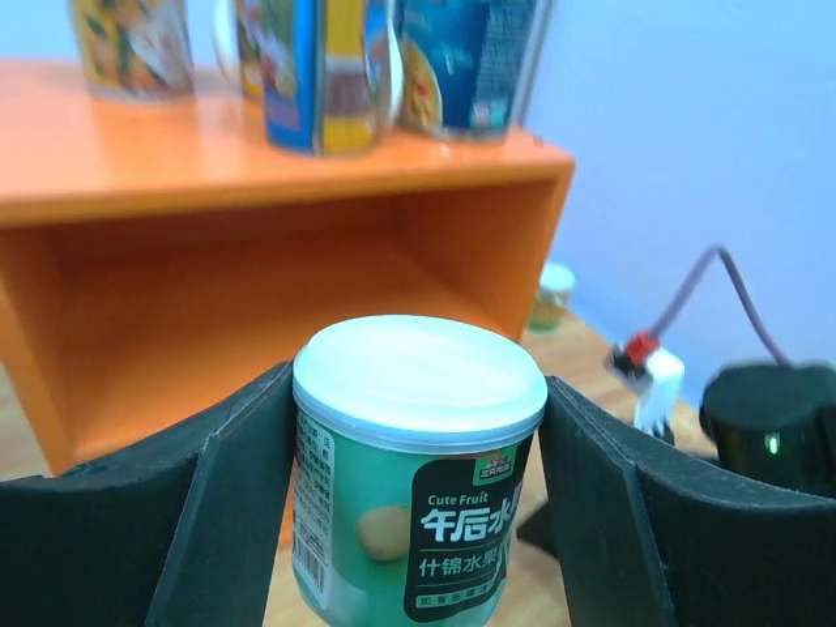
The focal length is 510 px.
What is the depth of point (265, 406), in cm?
11.3
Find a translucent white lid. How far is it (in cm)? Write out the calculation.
Location: (413, 384)
Edge pixels: (294, 372), (545, 397)
Size in the image = √((545 − 294)² + (397 − 372)²) = 252 px
Actual size ≈ 6.2 cm
Distance = focal length × actual size / size in the image = 510 × 6.2 / 252 = 12.5 cm
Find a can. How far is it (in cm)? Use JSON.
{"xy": [422, 408], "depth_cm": 11.2}
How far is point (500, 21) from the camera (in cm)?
30.1
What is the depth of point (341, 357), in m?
0.13
